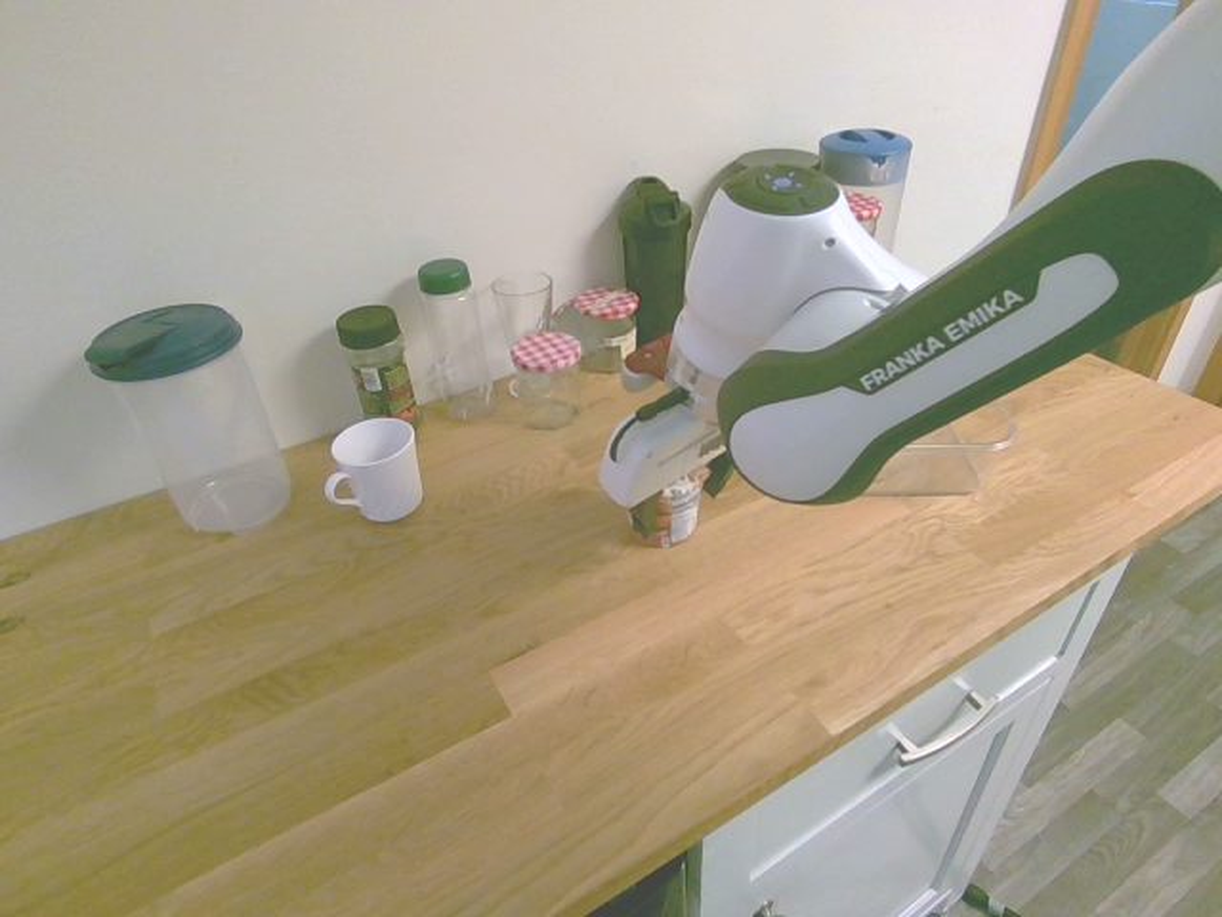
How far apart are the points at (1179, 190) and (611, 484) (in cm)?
39.4
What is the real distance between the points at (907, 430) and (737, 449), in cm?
9.5
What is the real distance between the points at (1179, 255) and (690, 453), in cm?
36.3
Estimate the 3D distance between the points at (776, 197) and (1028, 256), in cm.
17.4
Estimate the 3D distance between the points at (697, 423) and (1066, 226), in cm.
30.7
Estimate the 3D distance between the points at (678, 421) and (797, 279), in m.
0.147
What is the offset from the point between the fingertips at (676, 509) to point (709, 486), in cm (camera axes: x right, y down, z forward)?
3.3, -2.2, 1.1
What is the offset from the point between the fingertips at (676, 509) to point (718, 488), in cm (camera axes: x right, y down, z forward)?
4.1, -2.0, 0.2
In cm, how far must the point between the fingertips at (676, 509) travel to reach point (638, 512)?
6.2
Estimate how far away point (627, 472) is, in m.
0.566
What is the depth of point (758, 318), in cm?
48.0
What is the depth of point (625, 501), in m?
0.588
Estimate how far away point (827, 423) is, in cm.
38.9
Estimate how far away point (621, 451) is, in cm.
55.5
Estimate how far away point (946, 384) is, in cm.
35.0
